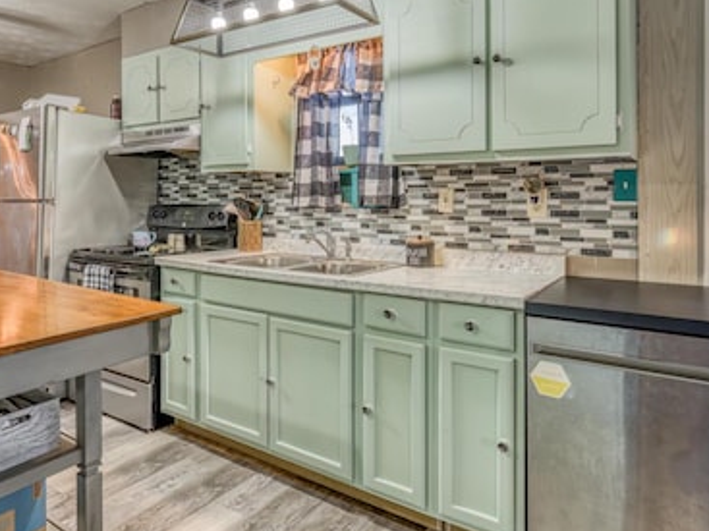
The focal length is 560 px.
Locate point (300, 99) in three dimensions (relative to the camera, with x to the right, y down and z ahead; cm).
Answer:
(-29, -89, 295)

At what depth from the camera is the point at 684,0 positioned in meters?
1.96

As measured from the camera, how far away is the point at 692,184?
1.97 meters

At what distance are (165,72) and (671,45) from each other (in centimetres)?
258

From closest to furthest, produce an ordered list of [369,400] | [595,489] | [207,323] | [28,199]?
1. [595,489]
2. [369,400]
3. [207,323]
4. [28,199]

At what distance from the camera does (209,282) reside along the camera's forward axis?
2.60m

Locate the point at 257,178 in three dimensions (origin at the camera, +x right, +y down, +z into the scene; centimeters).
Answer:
(-56, -51, 323)

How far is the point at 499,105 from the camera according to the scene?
2.04 metres

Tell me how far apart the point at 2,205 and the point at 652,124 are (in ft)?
12.0

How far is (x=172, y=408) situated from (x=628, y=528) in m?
2.09

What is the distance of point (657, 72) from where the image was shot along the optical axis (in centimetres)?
201

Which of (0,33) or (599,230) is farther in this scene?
(0,33)

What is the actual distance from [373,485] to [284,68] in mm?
2088

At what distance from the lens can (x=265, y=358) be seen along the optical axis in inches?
95.1

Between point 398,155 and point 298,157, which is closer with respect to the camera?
point 398,155

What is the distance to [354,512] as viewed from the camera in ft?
7.29

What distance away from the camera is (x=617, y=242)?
212cm

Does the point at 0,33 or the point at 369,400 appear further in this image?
the point at 0,33

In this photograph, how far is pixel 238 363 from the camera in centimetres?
253

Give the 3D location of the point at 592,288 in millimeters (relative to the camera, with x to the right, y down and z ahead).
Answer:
(827, 76, 1959)

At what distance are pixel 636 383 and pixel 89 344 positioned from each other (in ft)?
4.91

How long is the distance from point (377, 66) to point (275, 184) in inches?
37.0

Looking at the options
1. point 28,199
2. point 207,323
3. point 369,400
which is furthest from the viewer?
point 28,199
